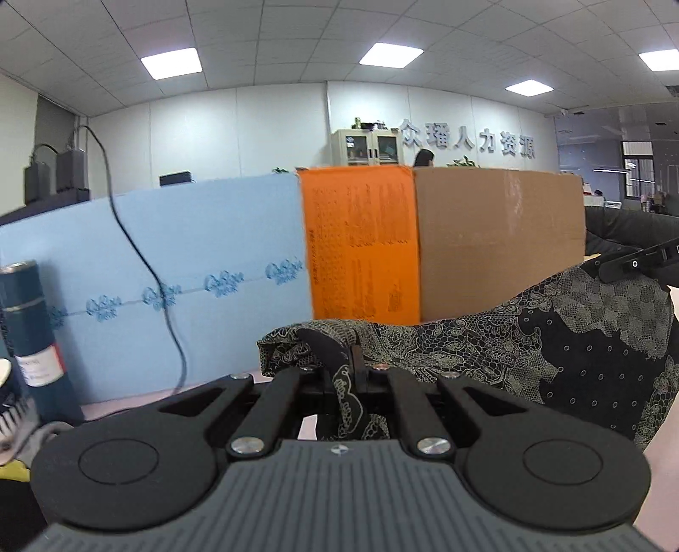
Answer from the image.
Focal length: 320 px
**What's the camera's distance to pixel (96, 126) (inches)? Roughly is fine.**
Approximately 119 inches

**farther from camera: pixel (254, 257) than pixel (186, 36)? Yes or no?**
No

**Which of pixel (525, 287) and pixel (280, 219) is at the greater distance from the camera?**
Pixel (525, 287)

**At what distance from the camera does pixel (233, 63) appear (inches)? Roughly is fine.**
Approximately 112 inches

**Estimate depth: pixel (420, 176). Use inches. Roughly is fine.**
Approximately 21 inches

